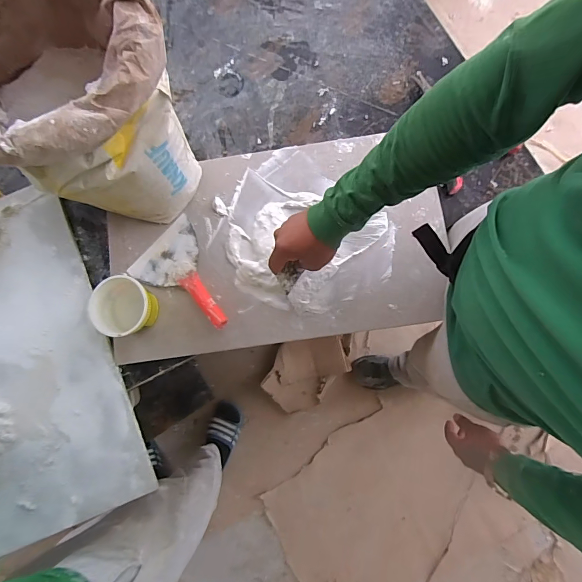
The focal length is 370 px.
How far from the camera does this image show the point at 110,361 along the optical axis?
633 mm

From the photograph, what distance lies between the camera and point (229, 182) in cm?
67.7

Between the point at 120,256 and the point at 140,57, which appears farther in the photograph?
the point at 120,256

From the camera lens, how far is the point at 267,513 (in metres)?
1.327

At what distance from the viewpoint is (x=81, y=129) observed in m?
0.423

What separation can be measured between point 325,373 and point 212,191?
0.896m

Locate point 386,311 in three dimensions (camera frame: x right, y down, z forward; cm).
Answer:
(16.1, 3.5, 62.1)

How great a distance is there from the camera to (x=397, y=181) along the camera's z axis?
0.422 meters

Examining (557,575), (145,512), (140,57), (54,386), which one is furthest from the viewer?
(557,575)

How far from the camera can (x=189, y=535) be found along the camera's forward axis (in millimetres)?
903

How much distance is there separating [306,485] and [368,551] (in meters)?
0.310

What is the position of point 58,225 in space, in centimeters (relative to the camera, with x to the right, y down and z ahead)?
(-42.2, -11.9, 66.8)

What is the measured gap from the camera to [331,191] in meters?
0.497

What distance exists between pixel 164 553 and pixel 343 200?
72.7 centimetres

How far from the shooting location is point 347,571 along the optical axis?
1292 mm

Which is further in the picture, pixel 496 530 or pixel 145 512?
pixel 496 530

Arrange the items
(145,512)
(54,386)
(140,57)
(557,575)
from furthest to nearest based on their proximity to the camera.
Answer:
(557,575) > (145,512) > (54,386) > (140,57)

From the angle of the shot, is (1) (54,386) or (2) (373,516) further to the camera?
(2) (373,516)

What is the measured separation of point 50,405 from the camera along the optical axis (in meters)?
0.617

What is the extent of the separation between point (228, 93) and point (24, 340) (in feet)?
1.917

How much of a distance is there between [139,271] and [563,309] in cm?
60.6

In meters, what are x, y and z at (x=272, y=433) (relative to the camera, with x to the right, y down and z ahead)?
(-0.069, 0.529, 1.372)

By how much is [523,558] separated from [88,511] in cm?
143.1
